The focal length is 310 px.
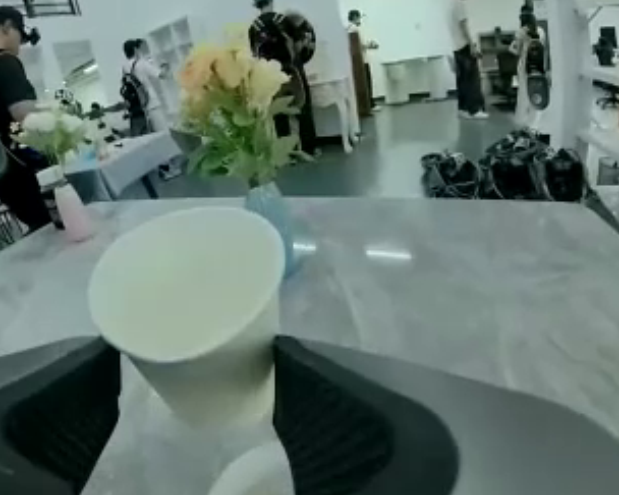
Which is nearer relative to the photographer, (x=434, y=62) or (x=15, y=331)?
(x=15, y=331)

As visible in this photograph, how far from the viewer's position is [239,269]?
0.316 ft

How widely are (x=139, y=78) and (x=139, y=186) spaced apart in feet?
7.494

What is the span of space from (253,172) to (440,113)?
4.502m

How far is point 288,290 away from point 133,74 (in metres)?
3.775

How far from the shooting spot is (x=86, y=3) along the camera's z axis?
2713 millimetres

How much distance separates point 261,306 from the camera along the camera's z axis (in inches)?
3.37

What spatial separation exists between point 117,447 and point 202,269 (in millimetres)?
230

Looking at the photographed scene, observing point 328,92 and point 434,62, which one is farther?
point 434,62

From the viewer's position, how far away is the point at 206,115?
303 millimetres

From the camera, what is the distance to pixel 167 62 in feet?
10.212

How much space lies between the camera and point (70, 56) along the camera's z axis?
3.004m

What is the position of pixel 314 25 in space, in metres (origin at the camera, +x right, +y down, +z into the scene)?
(0.208, -2.355, 2.895)

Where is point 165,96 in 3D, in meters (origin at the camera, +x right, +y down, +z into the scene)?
(-1.671, -1.845, 3.158)

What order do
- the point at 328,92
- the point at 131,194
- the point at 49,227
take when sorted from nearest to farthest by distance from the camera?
the point at 49,227
the point at 131,194
the point at 328,92

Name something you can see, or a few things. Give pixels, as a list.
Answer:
- cup (192, 304)

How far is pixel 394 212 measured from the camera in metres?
0.506

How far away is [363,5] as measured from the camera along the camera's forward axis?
4.008 metres
